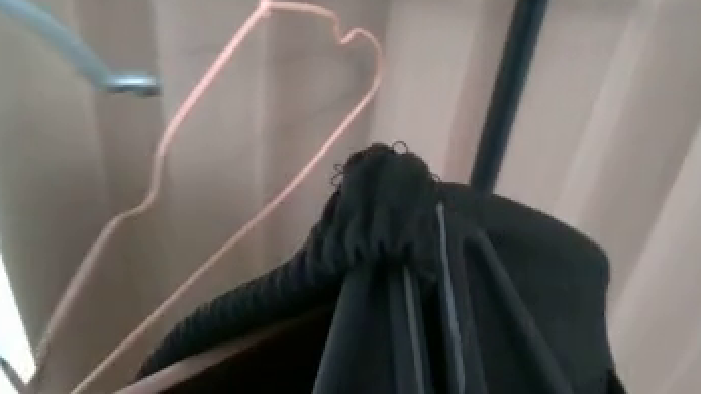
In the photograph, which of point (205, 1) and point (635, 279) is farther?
point (635, 279)

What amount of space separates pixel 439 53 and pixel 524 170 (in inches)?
7.32

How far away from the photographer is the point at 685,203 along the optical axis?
0.813 metres

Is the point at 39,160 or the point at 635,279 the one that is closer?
the point at 39,160

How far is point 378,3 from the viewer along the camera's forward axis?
61.7 cm

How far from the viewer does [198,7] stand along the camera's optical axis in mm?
592

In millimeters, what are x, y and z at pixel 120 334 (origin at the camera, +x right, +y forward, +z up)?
(-296, 823, -178)

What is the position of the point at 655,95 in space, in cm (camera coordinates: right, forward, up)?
(33.4, 70.7, 11.0)

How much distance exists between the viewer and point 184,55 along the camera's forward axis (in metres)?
0.617

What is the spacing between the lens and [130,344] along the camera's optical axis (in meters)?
0.838

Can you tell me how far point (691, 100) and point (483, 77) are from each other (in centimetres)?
24.5

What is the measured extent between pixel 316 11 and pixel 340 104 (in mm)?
101

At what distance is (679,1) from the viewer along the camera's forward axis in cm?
64.2

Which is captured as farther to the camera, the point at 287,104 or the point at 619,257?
the point at 619,257

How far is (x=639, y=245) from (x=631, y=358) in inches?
10.00

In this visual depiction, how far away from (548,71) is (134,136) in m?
0.427

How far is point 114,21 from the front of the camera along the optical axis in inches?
22.99

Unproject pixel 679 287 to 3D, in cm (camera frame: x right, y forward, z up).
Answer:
(48.0, 91.4, -13.2)

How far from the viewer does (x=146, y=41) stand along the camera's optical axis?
0.602 m

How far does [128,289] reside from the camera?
2.582 ft

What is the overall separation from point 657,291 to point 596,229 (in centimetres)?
18.5
